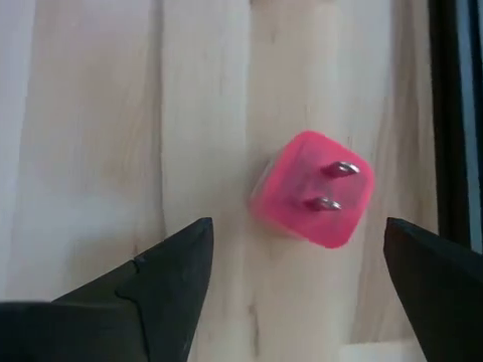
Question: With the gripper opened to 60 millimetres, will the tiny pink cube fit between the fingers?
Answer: Yes

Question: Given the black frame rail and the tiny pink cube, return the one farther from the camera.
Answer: The black frame rail

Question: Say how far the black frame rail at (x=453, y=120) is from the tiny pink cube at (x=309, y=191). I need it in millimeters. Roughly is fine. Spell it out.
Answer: Ninety-five millimetres

